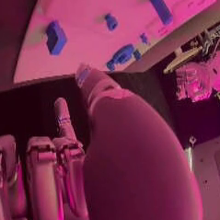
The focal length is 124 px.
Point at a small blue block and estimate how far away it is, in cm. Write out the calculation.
Location: (55, 38)
Opposite edges: (51, 22), (59, 52)
Apparent span = √((59 - 51)² + (52 - 22)²) = 31 px
Actual span ≈ 3.0 cm
Distance = focal length · actual span / apparent span = 124 · 3.0 / 31 = 12.0 cm
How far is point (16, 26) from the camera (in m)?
0.10
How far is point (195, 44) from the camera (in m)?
1.12
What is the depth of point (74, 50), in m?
0.19
